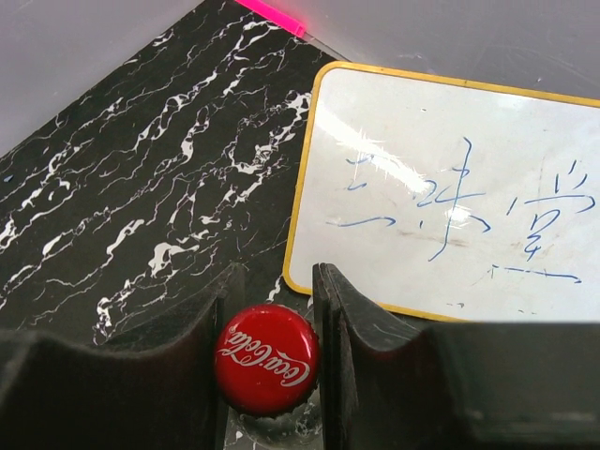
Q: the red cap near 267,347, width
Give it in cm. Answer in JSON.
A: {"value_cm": 2.5}
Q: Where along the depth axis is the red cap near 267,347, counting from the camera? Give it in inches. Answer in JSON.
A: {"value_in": 3.6}
